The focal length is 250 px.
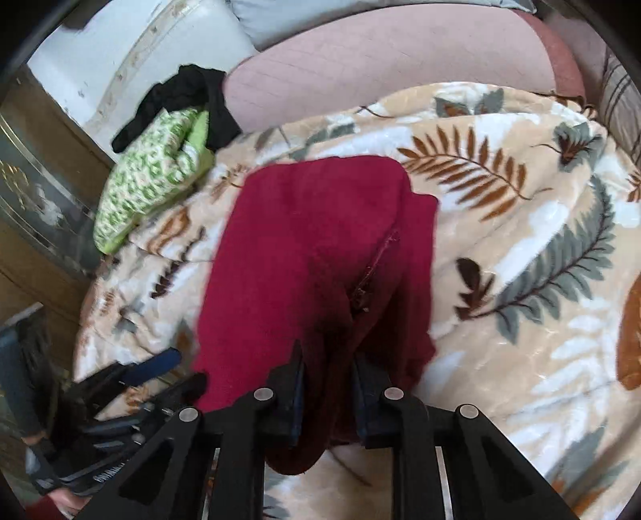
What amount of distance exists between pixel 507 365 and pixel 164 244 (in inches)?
20.50

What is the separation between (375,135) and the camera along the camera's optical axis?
0.259 meters

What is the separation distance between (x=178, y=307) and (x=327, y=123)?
14.68 inches

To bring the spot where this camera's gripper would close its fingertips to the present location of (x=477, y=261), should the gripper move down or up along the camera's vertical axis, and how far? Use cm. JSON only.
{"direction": "up", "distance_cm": 5.4}

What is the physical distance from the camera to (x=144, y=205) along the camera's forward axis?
45.0 centimetres

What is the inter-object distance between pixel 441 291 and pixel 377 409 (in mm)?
124

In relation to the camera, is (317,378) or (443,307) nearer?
(317,378)

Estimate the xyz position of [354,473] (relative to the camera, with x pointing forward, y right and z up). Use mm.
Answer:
(135, 22, -133)

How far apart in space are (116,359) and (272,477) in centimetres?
37.5

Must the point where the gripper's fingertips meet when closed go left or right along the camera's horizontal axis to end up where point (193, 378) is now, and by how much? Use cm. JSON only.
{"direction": "left", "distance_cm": 8.9}

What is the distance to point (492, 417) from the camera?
11.2 cm

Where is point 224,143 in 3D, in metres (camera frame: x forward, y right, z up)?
(0.436, -0.207, 0.298)

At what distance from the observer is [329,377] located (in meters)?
0.104

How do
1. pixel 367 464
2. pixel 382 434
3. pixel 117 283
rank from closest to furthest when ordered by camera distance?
pixel 382 434 → pixel 367 464 → pixel 117 283

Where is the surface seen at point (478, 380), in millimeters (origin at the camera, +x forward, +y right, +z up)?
(130, 103, -64)

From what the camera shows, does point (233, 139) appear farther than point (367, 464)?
Yes

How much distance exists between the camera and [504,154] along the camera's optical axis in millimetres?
195

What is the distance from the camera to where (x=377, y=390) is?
7.8 cm

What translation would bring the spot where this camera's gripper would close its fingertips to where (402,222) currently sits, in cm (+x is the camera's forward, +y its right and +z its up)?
(2.3, 5.1, 7.6)

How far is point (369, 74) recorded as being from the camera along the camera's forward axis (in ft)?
0.923

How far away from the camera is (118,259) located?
1.840 ft

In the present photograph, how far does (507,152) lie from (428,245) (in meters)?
0.193

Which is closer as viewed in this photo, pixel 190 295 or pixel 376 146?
pixel 376 146

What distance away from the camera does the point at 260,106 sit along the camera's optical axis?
374 millimetres

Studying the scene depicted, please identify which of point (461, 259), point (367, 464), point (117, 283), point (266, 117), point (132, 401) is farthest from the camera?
point (117, 283)

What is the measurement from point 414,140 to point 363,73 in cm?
17.9

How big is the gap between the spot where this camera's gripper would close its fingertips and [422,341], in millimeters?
65
